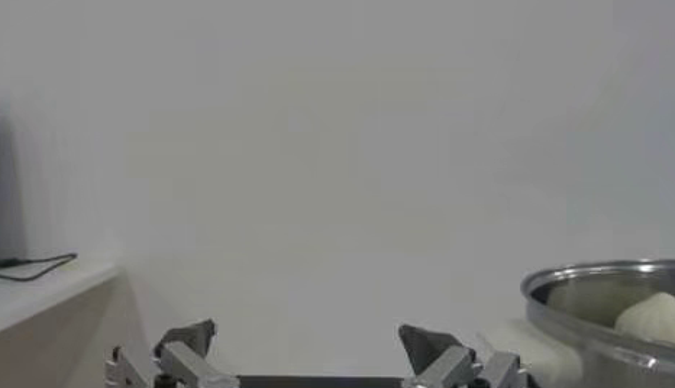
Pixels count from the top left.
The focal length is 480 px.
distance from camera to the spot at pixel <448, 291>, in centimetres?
I'd estimate 67.1 centimetres.
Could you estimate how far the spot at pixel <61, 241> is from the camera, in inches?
Its depth is about 26.4 inches.
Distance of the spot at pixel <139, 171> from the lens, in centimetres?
Roughly 66.3 centimetres from the viewpoint.
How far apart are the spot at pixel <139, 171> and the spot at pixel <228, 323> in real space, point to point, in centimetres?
It's about 25.4 centimetres.
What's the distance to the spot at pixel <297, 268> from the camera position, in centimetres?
66.9 centimetres.
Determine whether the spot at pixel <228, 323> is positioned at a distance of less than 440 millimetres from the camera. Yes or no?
no
